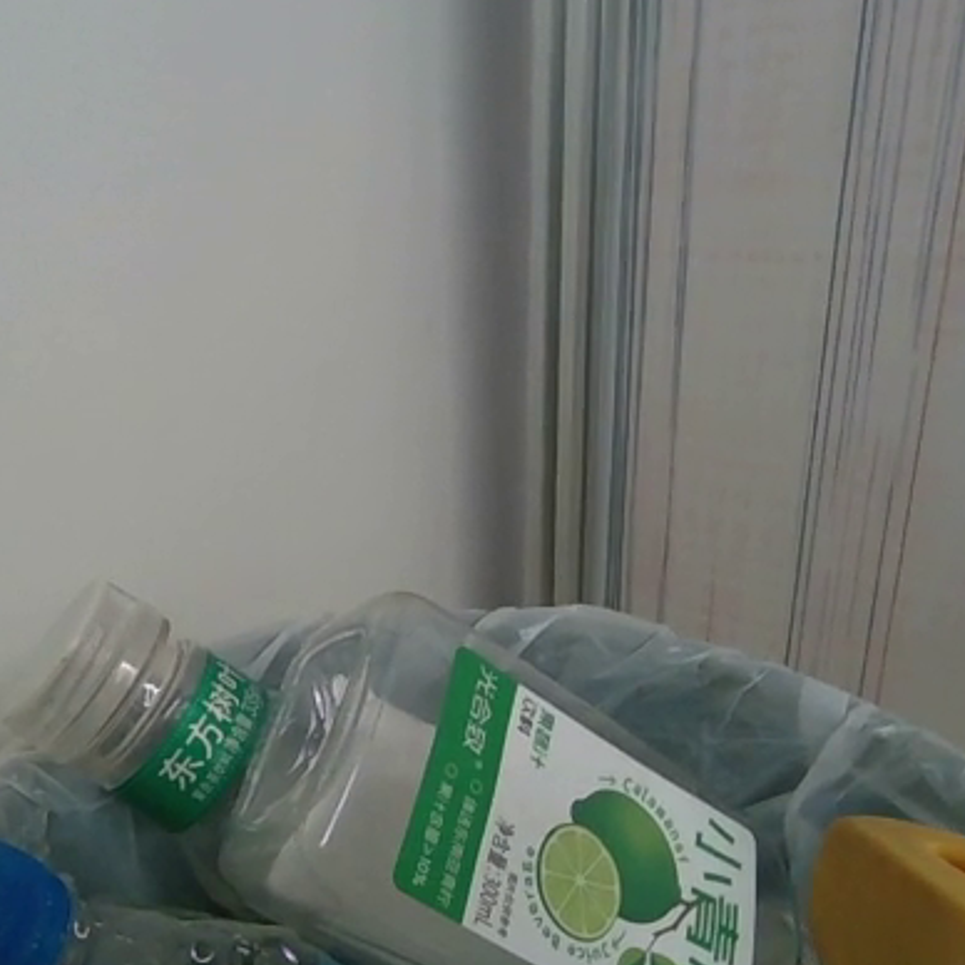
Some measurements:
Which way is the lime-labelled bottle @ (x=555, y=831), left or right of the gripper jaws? Right
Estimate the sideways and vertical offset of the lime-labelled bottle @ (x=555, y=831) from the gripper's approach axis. 4.1 centimetres right; 7.2 centimetres down
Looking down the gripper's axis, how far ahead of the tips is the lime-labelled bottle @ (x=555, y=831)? 7.8 centimetres
